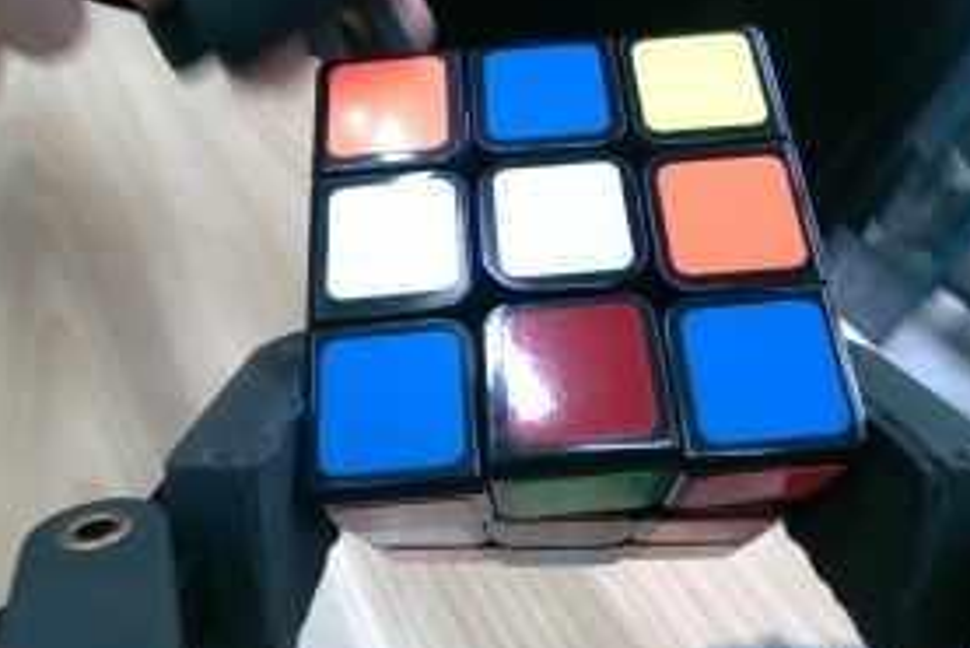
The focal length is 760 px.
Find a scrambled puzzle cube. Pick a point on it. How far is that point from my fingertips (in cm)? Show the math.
Where the fingertips would meet: pixel (555, 380), depth ~ 11.2 cm
Scrambled puzzle cube: pixel (586, 404), depth ~ 7.7 cm
Forward = object depth - fingertip depth = 7.7 - 11.2 = -3.5 cm
Right of the fingertips ~ 0.0 cm
Down from the fingertips ~ 0.0 cm
Distance = sqrt(forward**2 + right**2 + down**2) = sqrt((-3.5)**2 + 0.0**2 + 0.0**2) = 3.5 cm
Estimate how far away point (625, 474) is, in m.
0.076
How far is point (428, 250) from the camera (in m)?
0.086
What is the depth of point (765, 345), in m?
0.078
